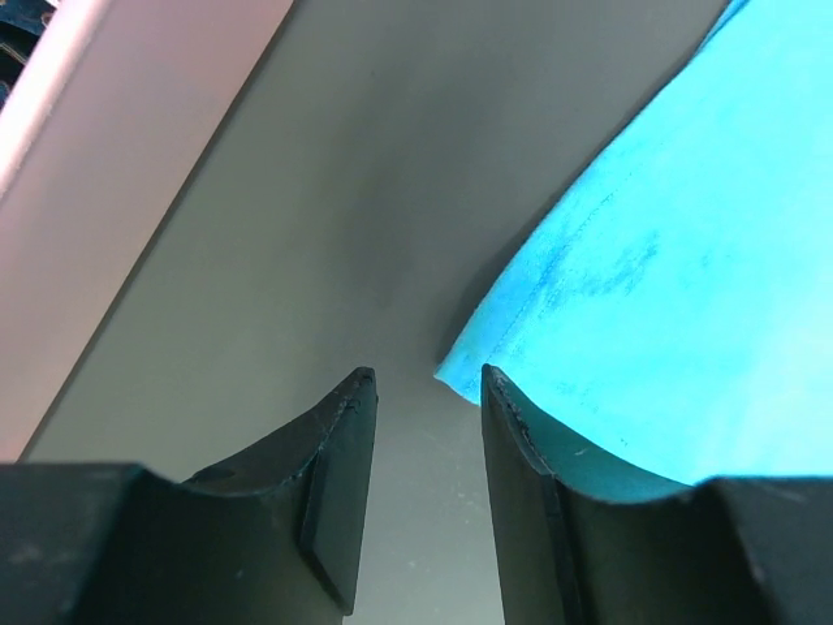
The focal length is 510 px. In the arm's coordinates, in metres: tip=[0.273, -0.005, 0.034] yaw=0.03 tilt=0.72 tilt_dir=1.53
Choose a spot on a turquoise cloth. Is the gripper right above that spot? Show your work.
Turquoise cloth: at (660, 315)
Where the gripper would land: (423, 362)
Gap right in the picture ≈ 0.077 m
Gap up in the picture ≈ 0.015 m
Picture right, in the arm's axes = (cos(yaw), sin(yaw)) = (cos(0.03), sin(0.03)) = (1.000, 0.030)
Picture up, in the arm's axes = (-sin(yaw), cos(yaw)) = (-0.030, 1.000)
Move = gap right × picture right + gap up × picture up = 0.077 × (1.000, 0.030) + 0.015 × (-0.030, 1.000) = (0.077, 0.017) m
New position = tip + move = (0.273, -0.005) + (0.077, 0.017) = (0.350, 0.012) m
Distance to move = √(0.077² + 0.017²) = 0.079 m
Lined up (within 0.02 m)? 0.079 ≥ 0.02, so no
